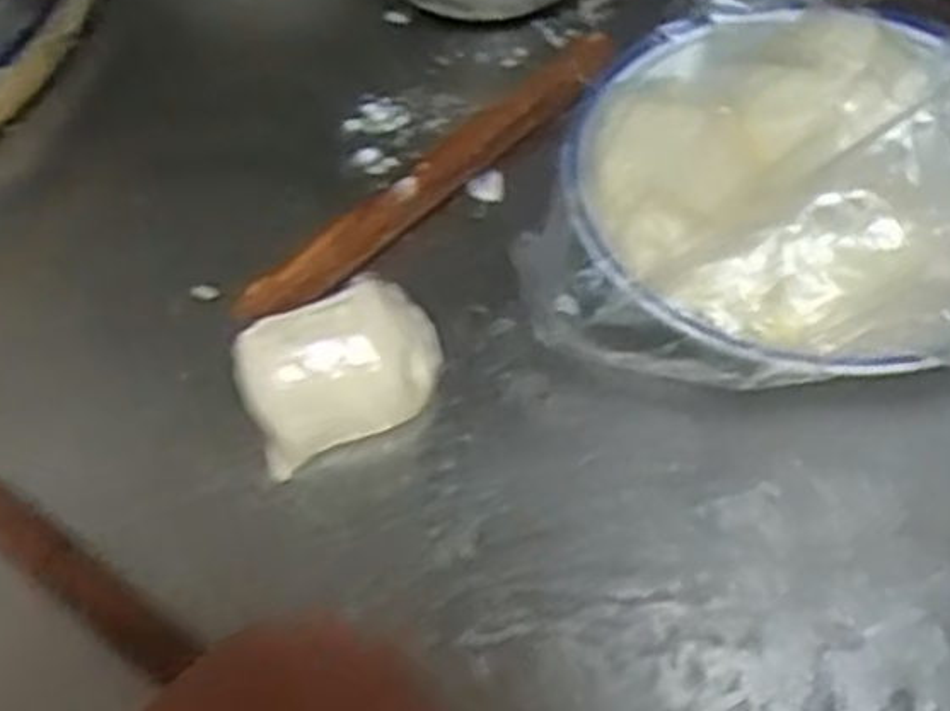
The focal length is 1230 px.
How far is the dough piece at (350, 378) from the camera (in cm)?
57.5
